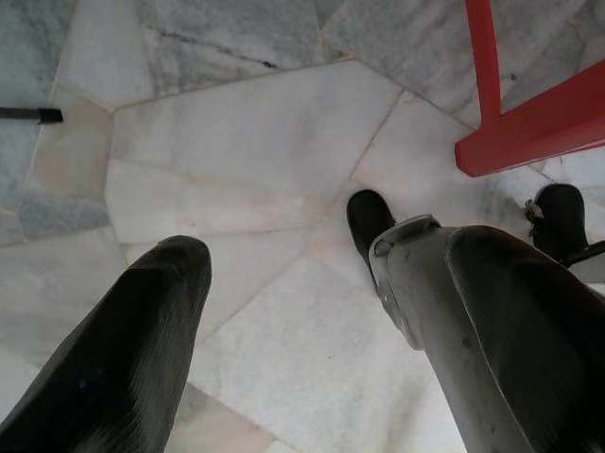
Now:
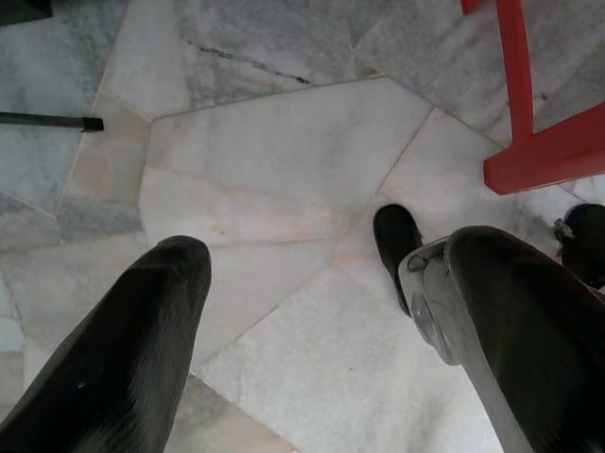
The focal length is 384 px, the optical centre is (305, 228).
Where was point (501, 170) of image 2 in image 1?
[472, 152]
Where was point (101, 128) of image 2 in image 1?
[60, 120]
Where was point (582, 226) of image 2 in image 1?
[552, 206]
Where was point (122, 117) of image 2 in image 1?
[82, 108]
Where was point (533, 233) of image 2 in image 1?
[505, 215]
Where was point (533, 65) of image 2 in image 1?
[502, 45]
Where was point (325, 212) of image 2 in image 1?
[298, 200]
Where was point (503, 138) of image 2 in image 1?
[473, 120]
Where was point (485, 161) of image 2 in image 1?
[456, 144]
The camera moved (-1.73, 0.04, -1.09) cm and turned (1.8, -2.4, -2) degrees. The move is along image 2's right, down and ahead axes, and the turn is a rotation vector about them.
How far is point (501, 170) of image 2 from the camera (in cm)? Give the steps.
Match in image 1: (472, 152)
Lens distortion: small
Corrected for the turn = (472, 152) rotated by (-1.8, 2.4, 2) degrees = (493, 169)
Disparity in x = 493 − 501 = -8 px, too small to triangulate
Depth by eye ≈ 55.0 cm
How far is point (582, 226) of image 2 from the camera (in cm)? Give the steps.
Match in image 1: (552, 206)
Lens distortion: small
Corrected for the turn = (552, 206) rotated by (-1.8, 2.4, 2) degrees = (576, 227)
Disparity in x = 576 − 582 = -6 px, too small to triangulate
Depth by eye ≈ 57.7 cm
